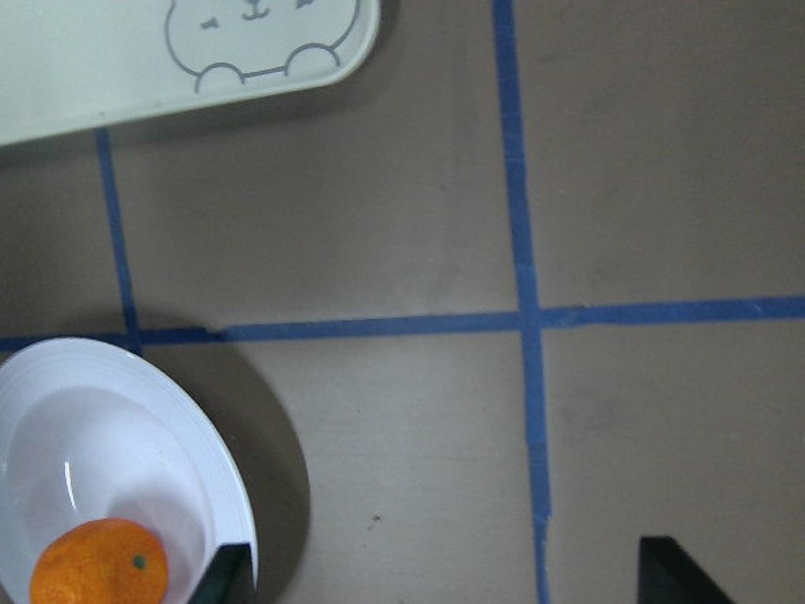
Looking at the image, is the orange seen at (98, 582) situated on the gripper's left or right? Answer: Left
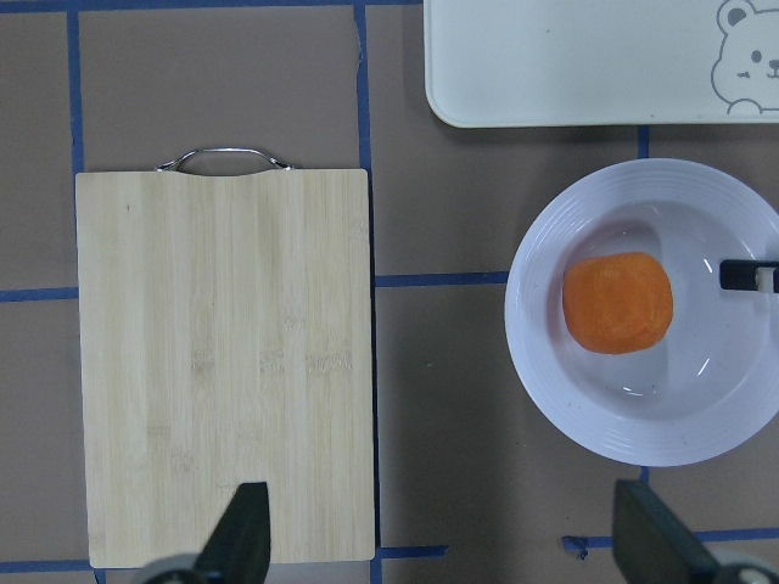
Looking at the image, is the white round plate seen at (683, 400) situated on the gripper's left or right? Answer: Right
